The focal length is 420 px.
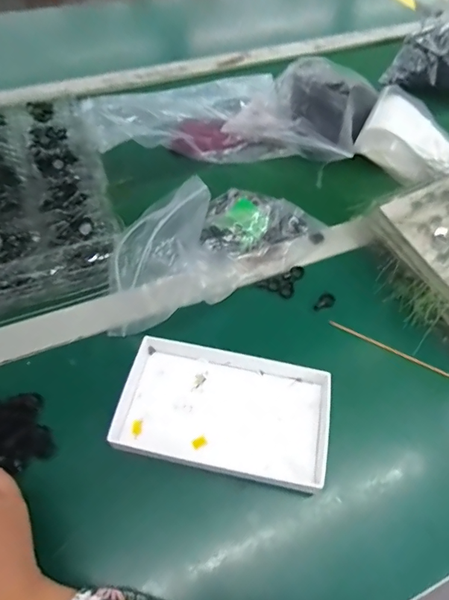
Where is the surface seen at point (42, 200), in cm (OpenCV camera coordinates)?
(-21.1, -11.5, 48.5)

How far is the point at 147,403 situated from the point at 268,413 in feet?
0.363

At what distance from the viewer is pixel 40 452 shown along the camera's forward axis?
36.6cm

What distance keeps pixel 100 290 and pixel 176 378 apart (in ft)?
0.438

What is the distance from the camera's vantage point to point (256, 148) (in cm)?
61.9

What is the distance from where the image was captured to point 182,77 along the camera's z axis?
756 mm

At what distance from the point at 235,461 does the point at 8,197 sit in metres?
0.388

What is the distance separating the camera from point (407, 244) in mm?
433

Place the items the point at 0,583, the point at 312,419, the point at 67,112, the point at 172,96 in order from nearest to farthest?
the point at 0,583 < the point at 312,419 < the point at 67,112 < the point at 172,96

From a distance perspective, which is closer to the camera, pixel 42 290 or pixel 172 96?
pixel 42 290

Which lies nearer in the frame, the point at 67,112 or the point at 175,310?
the point at 175,310

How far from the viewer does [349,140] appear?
55.8 centimetres

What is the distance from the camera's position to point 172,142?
23.75 inches

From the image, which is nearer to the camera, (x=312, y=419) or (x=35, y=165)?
(x=312, y=419)

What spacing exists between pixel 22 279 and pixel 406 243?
1.312 ft

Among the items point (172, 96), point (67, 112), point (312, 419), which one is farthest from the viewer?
point (172, 96)

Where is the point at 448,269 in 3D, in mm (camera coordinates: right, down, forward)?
(226, -31, 415)

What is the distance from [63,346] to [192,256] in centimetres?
15.8

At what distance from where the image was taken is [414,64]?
71.8 centimetres

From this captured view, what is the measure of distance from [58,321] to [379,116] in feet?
1.644

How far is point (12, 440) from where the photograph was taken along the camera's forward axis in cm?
36.4

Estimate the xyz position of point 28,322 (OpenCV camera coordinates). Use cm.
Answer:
(-20.2, 2.3, 43.8)

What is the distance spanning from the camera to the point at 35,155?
1.791 ft
